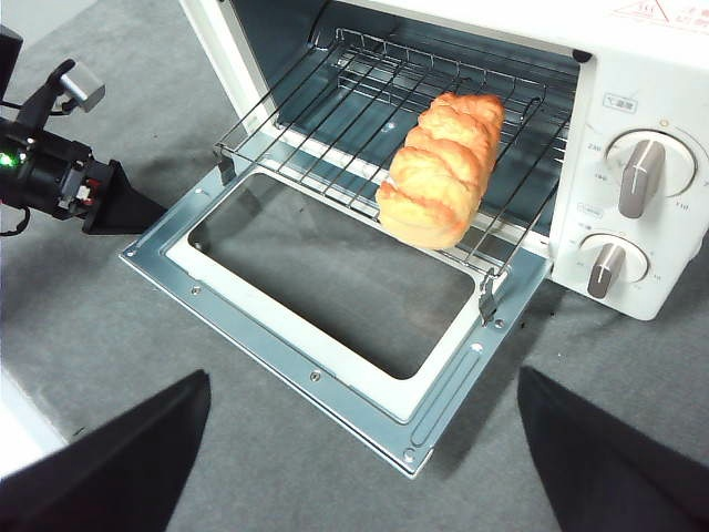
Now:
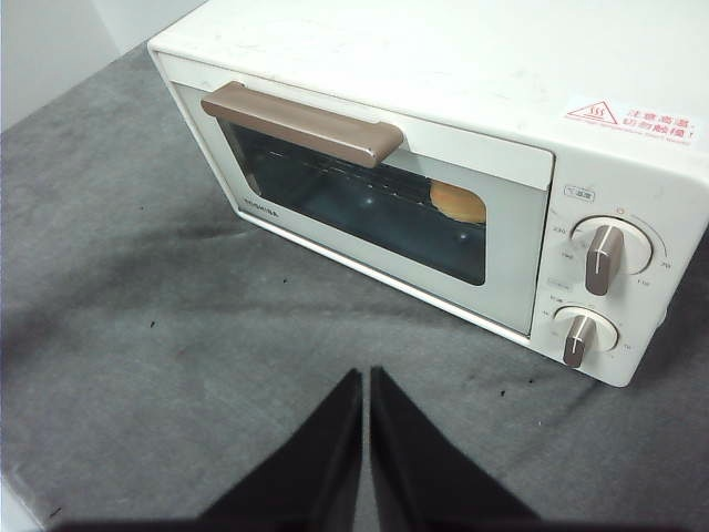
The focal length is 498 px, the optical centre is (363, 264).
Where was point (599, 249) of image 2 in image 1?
[638, 166]
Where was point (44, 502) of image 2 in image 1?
[68, 422]
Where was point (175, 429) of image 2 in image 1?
[193, 355]
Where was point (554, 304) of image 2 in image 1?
[582, 231]
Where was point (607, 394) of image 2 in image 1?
[632, 327]
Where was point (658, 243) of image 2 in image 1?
[703, 160]
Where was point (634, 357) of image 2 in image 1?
[663, 288]
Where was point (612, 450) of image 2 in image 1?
[633, 384]
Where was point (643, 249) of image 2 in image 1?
[685, 168]
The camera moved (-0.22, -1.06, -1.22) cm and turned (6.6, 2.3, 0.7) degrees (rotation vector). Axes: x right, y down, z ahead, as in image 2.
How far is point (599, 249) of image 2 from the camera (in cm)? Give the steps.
Match in image 1: (638, 166)
Lens distortion: small
Without the rotation = (638, 166) rotated by (-6.6, -2.3, -0.7) degrees = (608, 223)
Disparity in y = 223 - 249 = -26 px
Pixels from centre = 223 - 264 = -41 px
Depth = (focal length * move down - pixels from centre * move ahead) / disparity = (498 * (-1.06) - (-41) * (-1.22)) / (-26) = (-527.88 - 50.02) / (-26) = -577.9 / (-26) = 22.2 cm
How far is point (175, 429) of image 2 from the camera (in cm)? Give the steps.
Match in image 1: (193, 355)
Lens distortion: small
Without the rotation = (193, 355) rotated by (-6.6, -2.3, -0.7) degrees = (167, 420)
Disparity in y = 420 - 429 = -9 px, too small to triangulate
Depth: about 39.2 cm
